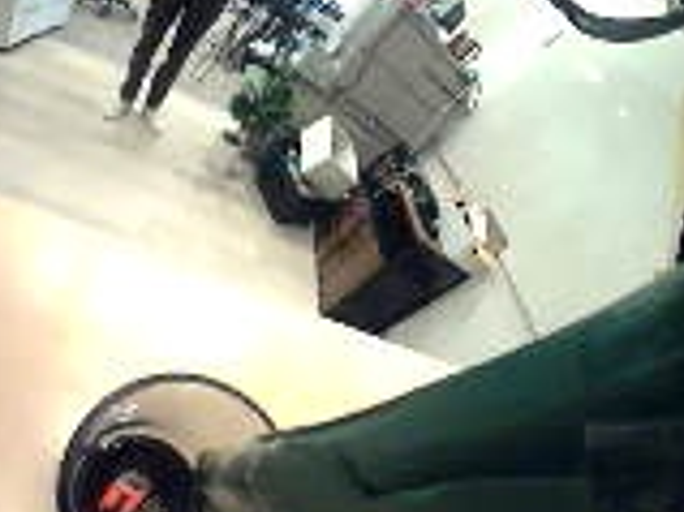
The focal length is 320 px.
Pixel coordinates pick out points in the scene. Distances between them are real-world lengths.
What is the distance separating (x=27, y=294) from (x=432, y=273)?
4.939ft

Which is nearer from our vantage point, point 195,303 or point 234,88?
point 195,303

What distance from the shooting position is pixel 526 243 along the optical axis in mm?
1421

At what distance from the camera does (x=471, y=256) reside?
4.739 ft

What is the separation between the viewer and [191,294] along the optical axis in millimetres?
445

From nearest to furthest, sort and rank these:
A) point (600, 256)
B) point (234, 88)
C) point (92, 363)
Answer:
point (92, 363) → point (600, 256) → point (234, 88)

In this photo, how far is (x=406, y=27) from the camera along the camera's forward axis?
1.685m

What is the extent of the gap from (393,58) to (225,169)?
1230 mm

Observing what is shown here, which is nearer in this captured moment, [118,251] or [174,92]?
[118,251]

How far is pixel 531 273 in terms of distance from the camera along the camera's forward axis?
1342mm

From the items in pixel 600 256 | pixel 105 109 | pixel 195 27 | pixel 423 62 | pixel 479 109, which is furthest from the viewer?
pixel 479 109

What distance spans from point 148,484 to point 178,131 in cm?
213.0

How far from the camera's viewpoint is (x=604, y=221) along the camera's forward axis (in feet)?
3.804

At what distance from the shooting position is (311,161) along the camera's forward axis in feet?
5.899

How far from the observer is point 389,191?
180.3cm

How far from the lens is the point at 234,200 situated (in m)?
1.835

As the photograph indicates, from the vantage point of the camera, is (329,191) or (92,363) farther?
(329,191)

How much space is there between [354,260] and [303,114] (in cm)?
103.4

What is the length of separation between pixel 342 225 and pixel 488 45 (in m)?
1.960

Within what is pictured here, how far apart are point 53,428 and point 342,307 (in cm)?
148.8

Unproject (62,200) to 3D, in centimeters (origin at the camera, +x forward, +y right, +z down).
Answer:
(106.7, -115.4, -28.2)

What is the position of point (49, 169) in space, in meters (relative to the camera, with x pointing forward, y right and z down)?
(1.087, -1.272, -0.440)

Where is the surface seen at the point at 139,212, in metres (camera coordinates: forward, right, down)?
(1.318, -0.913, -0.224)
